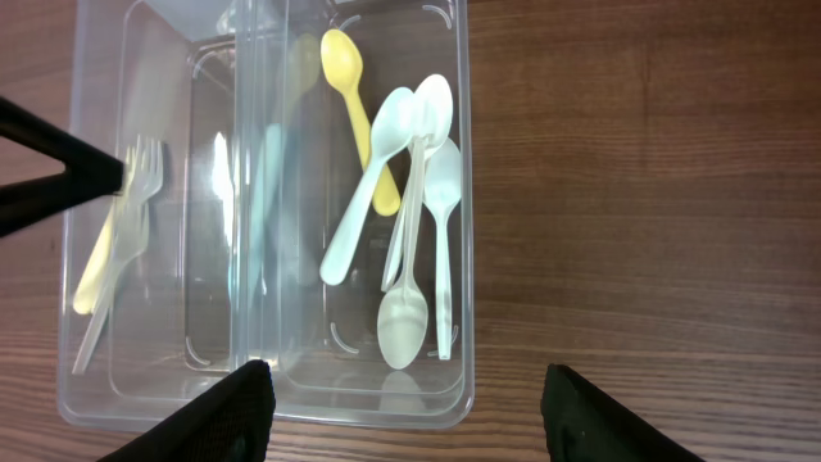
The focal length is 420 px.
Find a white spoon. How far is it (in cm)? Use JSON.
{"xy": [394, 122], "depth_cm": 31.1}
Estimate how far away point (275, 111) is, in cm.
36.2
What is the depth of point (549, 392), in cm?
9.2
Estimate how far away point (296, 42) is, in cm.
36.2
